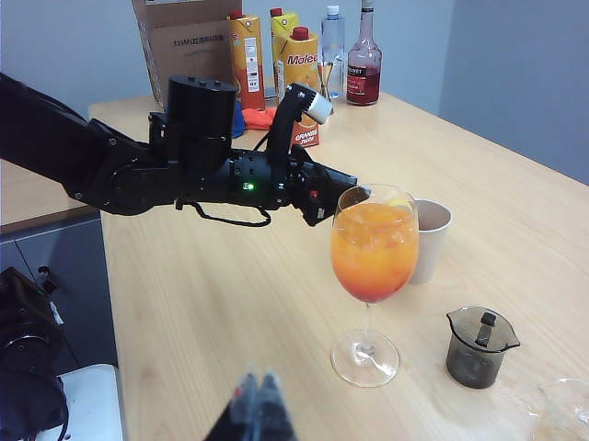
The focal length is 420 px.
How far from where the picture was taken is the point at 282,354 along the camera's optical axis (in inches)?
18.43

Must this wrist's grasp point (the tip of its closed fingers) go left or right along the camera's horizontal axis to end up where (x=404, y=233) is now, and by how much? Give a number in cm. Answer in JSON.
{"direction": "right", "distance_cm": 9.2}

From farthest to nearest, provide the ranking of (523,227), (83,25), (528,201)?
(83,25) → (528,201) → (523,227)

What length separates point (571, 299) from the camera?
0.521 metres

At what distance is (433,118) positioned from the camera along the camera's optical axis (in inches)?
41.25

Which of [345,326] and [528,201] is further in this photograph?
[528,201]

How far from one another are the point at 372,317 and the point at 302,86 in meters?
0.283

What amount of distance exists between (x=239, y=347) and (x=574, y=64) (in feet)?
6.338

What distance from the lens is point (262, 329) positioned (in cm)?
49.9

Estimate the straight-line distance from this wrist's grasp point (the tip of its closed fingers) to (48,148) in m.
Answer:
0.285

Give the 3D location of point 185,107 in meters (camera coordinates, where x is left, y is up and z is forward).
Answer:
(0.097, 0.095, 0.357)

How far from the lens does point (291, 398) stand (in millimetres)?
423

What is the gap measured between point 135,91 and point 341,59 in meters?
0.960

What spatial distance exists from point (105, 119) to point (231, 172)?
90.2 cm

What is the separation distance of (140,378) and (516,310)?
17.35 inches

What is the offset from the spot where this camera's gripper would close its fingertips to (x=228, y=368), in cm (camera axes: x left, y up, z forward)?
(6.8, -12.5, 35.9)

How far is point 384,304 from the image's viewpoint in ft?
1.724

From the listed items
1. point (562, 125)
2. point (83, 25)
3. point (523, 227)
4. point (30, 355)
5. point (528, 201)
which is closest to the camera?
point (30, 355)

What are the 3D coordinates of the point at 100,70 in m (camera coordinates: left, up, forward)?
(0.775, 0.581, 1.639)

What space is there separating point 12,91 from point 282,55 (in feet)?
2.083

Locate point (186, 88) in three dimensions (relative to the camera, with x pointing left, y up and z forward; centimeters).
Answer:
(9.5, 10.9, 35.1)

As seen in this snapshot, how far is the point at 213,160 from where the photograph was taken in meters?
0.378

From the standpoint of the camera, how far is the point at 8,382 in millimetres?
347

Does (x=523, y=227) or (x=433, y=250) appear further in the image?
(x=523, y=227)

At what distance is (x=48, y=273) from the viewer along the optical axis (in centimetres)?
104.7

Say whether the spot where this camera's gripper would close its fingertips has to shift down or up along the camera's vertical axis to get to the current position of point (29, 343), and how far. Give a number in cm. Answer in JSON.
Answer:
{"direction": "down", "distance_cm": 6.5}

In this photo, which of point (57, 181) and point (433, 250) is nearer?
point (57, 181)
